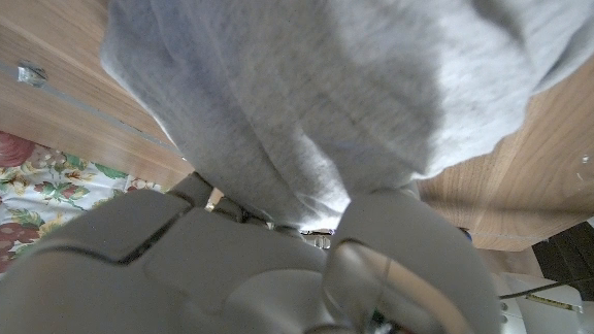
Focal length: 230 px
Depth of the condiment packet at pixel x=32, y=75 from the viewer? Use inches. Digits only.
7.4

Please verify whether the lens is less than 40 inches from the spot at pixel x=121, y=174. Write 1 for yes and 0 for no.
1

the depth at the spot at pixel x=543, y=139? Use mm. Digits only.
169

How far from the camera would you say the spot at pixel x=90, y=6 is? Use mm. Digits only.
124

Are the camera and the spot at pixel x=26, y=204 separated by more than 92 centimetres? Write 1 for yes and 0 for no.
0

